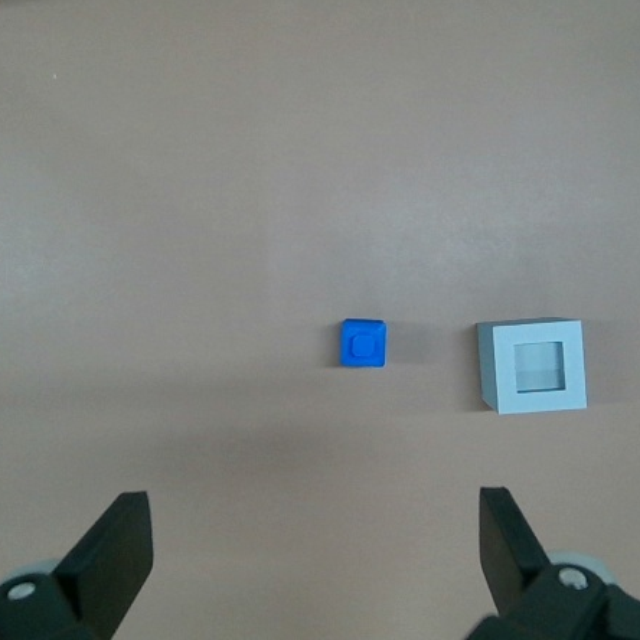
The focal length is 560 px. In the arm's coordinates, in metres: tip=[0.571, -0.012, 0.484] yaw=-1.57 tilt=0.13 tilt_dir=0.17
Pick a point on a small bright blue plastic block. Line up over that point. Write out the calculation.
Small bright blue plastic block: at (363, 340)
Where the gripper would land: (357, 344)
Error right in the picture ≈ 0.006 m
Error up in the picture ≈ 0.004 m
Picture right, in the arm's axes = (cos(yaw), sin(yaw)) = (cos(-1.57), sin(-1.57)) = (0.001, -1.000)
Picture up, in the arm's axes = (-sin(yaw), cos(yaw)) = (1.000, 0.001)
Move = error right × picture right + error up × picture up = 0.006 × (0.001, -1.000) + 0.004 × (1.000, 0.001) = (0.004, -0.006) m
Target = tip + move = (0.571, -0.012) + (0.004, -0.006) = (0.575, -0.018) m
Length of the move = √(0.004² + (-0.006)²) = 0.007 m
Already lined up (within 0.02 m)? 0.007 < 0.02, so yes
